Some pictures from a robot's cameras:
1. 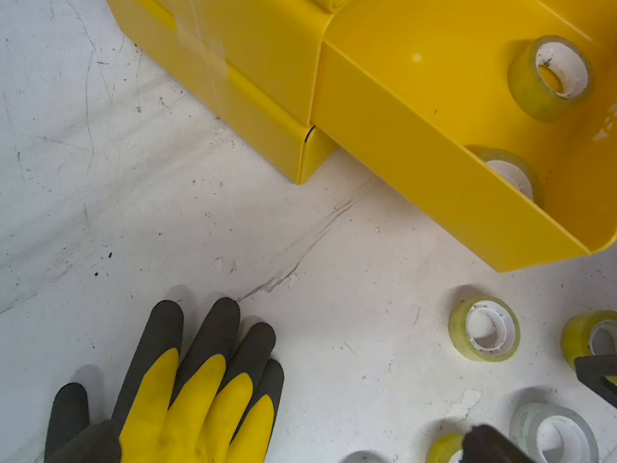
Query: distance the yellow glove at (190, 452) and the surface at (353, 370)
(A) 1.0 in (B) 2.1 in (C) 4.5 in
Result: C
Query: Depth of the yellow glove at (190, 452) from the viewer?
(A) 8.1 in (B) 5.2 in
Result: A
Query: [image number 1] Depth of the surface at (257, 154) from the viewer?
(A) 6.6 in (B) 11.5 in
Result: B
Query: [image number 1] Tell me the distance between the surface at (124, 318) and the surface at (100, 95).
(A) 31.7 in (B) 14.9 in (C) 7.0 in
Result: C
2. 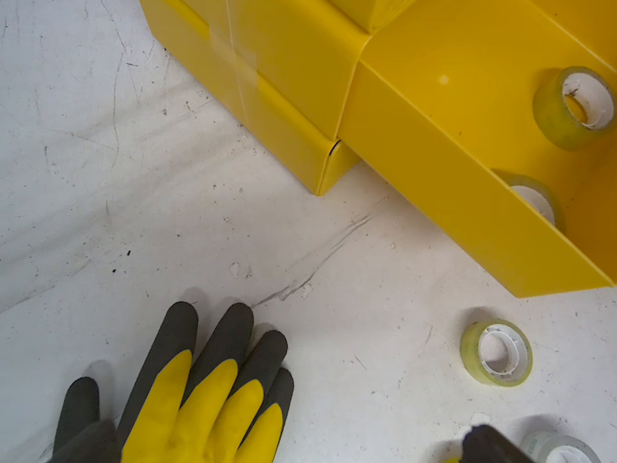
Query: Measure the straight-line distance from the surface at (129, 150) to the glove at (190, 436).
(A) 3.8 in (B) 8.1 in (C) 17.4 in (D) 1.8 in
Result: B
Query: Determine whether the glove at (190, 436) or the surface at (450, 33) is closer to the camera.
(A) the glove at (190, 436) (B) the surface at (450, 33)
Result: A
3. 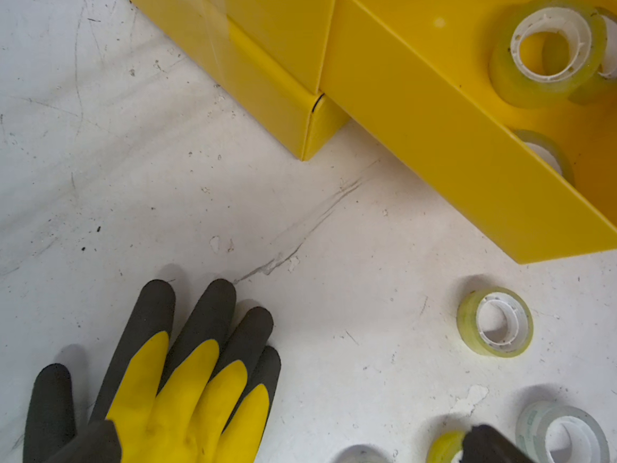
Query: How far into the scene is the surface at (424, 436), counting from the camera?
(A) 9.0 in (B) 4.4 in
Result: A
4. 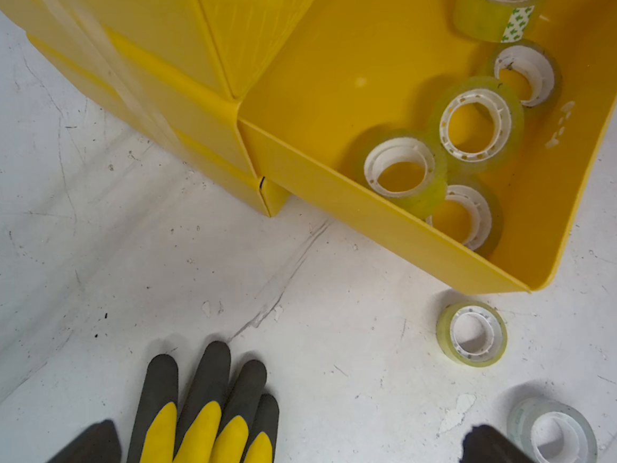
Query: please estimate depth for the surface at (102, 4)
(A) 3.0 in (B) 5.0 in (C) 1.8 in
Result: B
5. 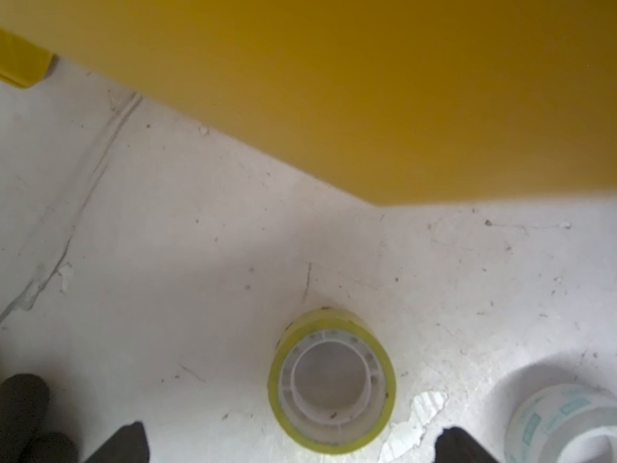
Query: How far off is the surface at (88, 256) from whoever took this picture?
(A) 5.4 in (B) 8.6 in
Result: A
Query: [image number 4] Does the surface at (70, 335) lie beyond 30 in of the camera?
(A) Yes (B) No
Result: B
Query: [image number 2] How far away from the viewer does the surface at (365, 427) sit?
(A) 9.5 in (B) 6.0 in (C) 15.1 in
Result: A
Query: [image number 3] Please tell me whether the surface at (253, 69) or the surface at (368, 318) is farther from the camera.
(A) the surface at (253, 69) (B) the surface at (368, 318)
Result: B
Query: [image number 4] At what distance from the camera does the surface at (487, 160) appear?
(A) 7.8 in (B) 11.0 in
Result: A
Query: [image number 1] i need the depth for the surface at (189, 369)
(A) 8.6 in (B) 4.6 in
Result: A
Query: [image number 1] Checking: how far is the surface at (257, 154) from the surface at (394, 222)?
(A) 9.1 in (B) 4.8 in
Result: B
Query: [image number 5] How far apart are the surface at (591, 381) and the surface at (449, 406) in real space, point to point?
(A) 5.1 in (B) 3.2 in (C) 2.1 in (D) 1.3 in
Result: C
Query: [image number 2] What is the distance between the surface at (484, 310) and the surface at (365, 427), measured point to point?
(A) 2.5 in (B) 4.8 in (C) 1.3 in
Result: B
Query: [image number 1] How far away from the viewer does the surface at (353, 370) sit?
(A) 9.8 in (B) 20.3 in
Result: A
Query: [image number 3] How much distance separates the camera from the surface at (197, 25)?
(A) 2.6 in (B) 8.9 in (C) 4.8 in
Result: B
